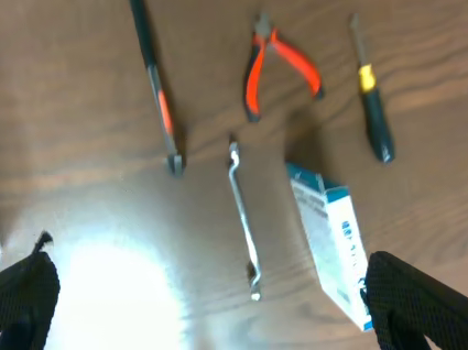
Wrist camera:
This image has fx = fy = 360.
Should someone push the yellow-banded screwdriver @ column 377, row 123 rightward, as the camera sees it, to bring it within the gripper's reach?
No.

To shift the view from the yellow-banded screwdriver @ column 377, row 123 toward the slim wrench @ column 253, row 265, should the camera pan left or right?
Left.

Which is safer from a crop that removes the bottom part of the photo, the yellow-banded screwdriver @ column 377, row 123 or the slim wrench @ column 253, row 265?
The yellow-banded screwdriver.

